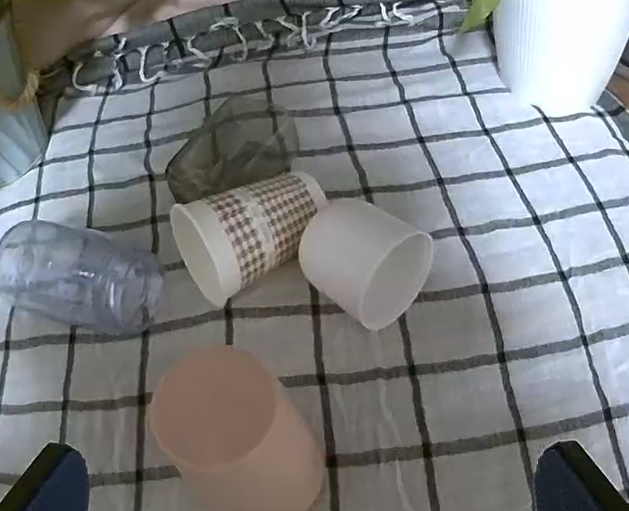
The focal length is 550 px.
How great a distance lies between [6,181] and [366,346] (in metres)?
0.404

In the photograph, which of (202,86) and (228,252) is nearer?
(228,252)

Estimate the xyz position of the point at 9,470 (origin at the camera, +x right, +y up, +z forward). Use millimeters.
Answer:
(-211, -145, 316)

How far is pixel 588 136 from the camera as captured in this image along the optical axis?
0.443 metres

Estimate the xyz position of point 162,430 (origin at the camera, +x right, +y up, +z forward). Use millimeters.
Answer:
(-64, -74, 219)

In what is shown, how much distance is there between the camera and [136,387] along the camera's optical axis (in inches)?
13.66

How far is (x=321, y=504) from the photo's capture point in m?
0.288

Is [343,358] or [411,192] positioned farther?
[411,192]

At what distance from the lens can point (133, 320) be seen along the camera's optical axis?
349 millimetres

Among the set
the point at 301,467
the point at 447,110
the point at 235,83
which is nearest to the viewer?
the point at 301,467

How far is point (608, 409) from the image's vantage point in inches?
11.70

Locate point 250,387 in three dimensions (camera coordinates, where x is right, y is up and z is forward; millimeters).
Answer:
(-27, -56, 227)

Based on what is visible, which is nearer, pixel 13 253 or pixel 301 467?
pixel 301 467

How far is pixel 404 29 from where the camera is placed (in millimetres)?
559

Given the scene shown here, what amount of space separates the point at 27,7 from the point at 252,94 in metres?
0.263

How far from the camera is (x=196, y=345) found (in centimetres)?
36.3

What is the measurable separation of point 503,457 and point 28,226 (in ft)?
1.168

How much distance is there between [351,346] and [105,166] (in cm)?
29.9

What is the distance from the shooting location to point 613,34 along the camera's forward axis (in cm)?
39.0

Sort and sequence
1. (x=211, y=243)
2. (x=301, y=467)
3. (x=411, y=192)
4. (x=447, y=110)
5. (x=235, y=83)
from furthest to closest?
(x=235, y=83) → (x=447, y=110) → (x=411, y=192) → (x=211, y=243) → (x=301, y=467)

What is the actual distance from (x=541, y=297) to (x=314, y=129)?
245 millimetres

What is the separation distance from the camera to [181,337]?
367mm

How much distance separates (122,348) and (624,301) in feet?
1.166
